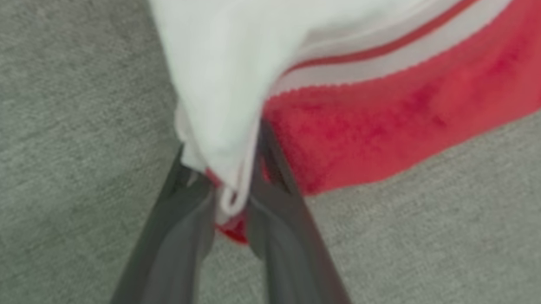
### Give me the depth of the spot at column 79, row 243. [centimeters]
About 9.5cm.

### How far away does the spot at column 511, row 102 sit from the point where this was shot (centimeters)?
Somewhere near 11.6cm.

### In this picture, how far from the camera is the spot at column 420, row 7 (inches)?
4.0in or so.

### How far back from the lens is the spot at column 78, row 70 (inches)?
3.3in.

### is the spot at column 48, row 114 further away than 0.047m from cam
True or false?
true

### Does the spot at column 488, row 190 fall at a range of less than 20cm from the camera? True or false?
true

